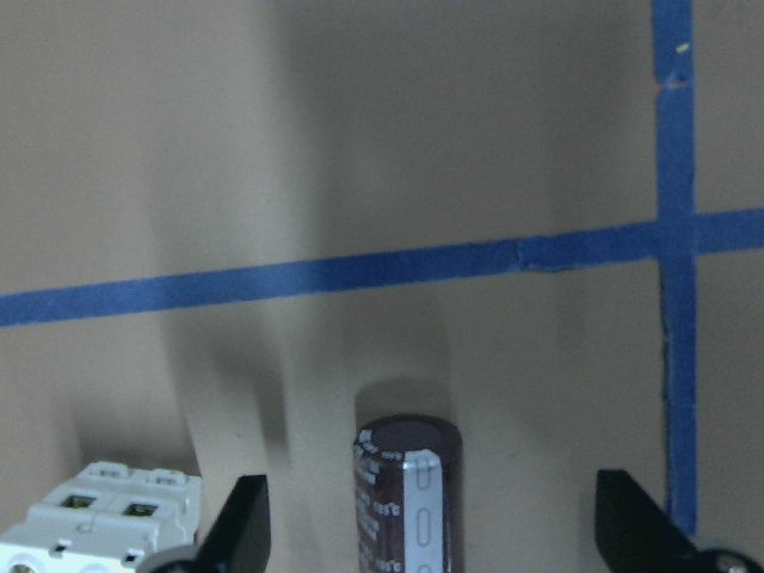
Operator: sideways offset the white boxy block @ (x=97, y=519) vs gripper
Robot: About 9 cm left, I think.
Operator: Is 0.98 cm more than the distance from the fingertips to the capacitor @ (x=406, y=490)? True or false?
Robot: False
